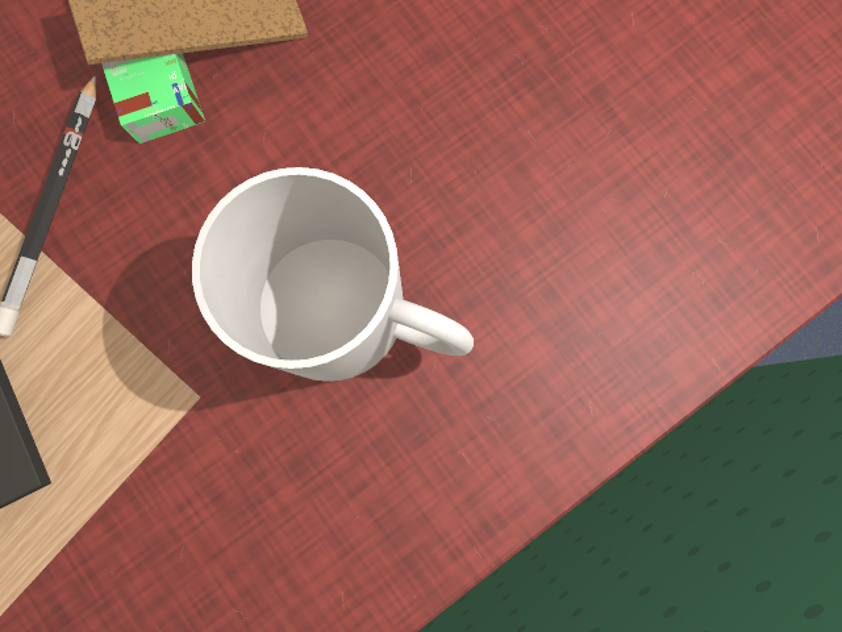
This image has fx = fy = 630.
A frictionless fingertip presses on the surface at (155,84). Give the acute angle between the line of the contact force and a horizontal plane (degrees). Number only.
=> 90
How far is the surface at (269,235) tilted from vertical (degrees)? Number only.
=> 0
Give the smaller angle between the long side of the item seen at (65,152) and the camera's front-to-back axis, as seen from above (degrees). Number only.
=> 13
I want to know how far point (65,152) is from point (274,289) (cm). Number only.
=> 13
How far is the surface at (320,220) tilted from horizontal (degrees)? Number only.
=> 90
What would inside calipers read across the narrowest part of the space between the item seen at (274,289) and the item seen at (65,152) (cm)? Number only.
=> 12
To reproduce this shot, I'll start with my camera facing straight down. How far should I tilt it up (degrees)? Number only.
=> 9
